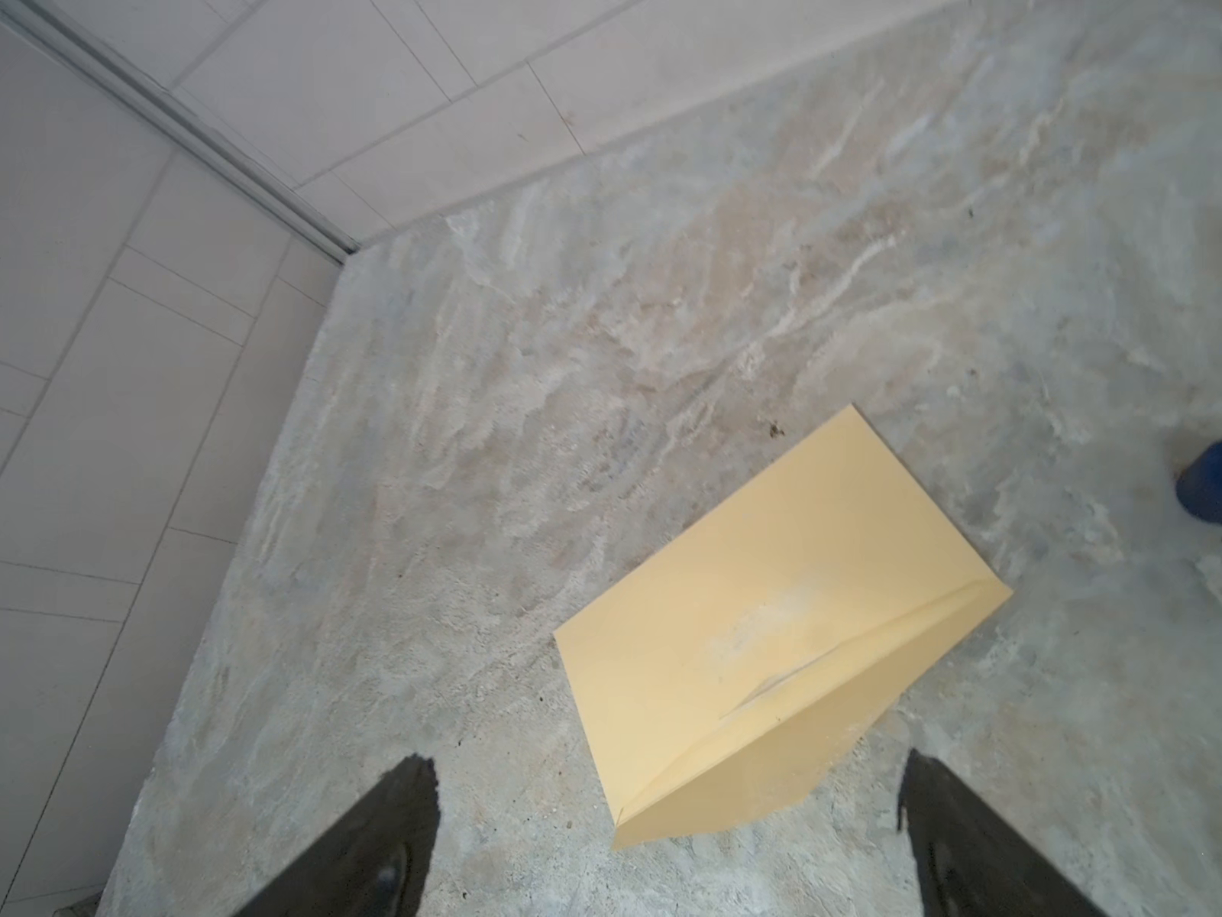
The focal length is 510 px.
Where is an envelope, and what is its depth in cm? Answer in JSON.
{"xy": [751, 647], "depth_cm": 26.7}
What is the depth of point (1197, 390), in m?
0.216
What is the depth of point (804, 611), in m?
0.261
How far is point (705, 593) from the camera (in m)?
0.289
